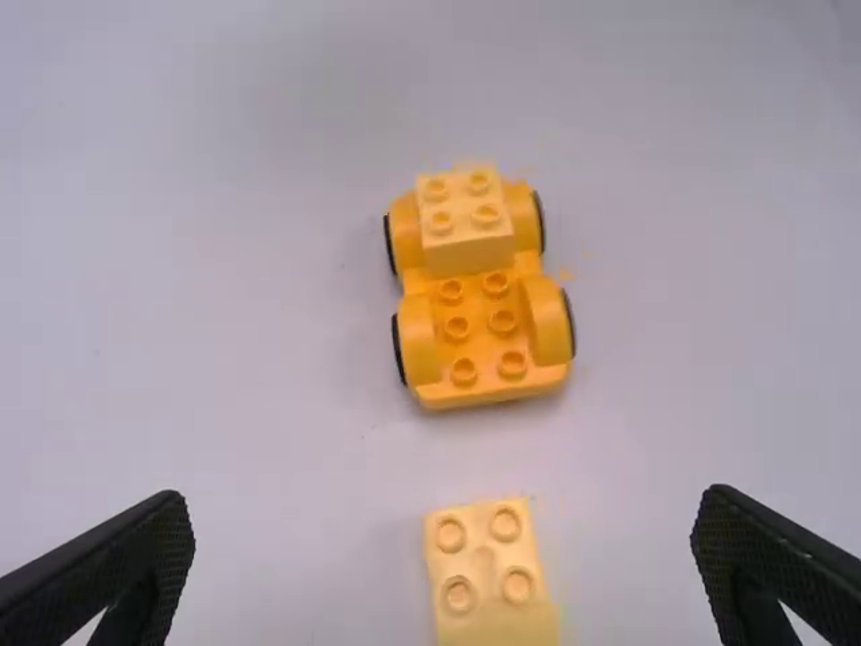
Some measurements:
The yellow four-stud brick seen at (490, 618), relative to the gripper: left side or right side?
right
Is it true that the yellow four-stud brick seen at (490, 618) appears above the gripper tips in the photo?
no
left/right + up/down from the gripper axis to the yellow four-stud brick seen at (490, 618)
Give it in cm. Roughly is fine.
right by 1; down by 6
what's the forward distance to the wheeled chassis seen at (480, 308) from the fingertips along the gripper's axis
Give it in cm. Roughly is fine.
10
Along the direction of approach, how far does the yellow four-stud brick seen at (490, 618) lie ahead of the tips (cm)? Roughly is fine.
2
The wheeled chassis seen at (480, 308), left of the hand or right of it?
right
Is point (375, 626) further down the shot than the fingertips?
yes
